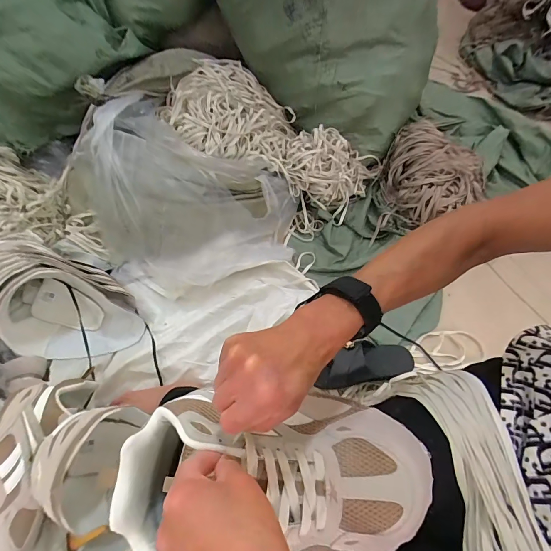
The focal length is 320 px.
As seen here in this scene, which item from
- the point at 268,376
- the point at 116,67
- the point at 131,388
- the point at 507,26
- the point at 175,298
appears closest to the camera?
the point at 268,376

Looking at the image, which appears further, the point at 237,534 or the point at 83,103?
the point at 83,103

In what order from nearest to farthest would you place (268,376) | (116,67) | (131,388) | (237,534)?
1. (237,534)
2. (268,376)
3. (131,388)
4. (116,67)

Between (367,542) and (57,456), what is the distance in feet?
1.380

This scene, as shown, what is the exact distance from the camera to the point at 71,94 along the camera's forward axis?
85.1 cm

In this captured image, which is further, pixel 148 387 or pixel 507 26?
pixel 507 26

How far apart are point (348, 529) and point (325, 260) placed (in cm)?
63.4

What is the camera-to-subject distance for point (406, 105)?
89.5cm

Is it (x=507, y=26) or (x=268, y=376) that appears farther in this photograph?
(x=507, y=26)

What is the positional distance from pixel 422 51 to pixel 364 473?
1045mm

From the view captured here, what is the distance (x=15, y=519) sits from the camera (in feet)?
1.574

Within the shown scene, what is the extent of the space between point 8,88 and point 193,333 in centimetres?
74.3

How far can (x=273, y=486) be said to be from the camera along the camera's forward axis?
26.3 centimetres

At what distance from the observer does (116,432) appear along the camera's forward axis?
0.534 meters

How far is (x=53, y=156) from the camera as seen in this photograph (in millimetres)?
928

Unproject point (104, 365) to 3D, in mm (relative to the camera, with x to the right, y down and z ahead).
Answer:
(-364, 192, 687)

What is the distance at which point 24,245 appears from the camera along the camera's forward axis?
0.684 meters

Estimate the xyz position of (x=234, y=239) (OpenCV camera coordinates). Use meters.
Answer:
(-0.099, -0.086, 0.781)

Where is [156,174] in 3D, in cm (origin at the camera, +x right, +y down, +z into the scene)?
(-25.0, -21.2, 68.8)

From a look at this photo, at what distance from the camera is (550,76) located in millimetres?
1128

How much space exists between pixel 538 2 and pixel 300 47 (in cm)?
97.1

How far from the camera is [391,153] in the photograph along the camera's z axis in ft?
2.880

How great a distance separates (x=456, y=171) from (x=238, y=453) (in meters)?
0.848
